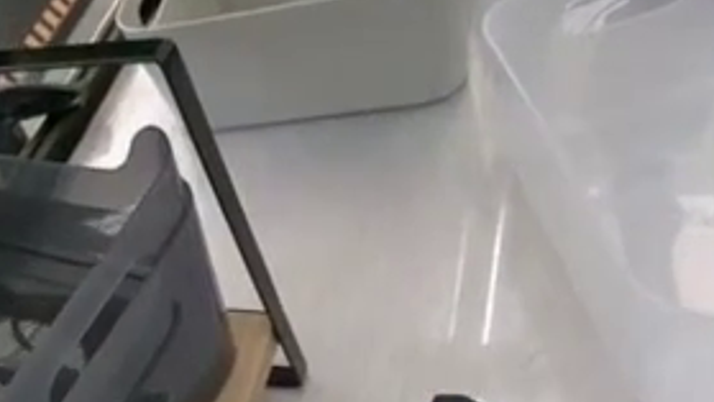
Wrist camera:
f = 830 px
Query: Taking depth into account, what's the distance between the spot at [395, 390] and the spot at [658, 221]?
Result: Roughly 0.142 m in a straight line.
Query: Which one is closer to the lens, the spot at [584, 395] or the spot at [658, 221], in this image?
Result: The spot at [584, 395] is the nearer one.
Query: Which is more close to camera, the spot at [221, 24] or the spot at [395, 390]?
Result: I'd say the spot at [395, 390].
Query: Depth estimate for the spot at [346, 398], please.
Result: Roughly 0.360 m.
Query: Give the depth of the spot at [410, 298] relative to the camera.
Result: 0.391 m, roughly.
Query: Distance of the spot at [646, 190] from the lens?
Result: Estimated at 0.408 m.
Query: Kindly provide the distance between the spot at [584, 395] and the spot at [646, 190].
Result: ~0.114 m
